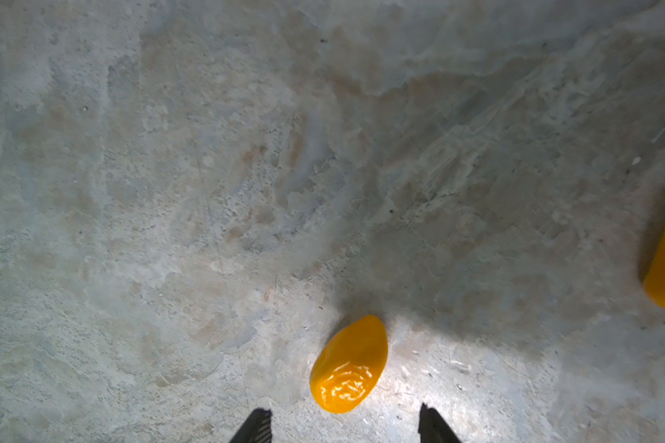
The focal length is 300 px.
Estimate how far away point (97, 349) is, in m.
0.171
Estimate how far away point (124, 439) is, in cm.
17.9
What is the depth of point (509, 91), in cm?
10.1
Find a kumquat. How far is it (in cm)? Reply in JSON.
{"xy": [349, 365], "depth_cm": 11.2}
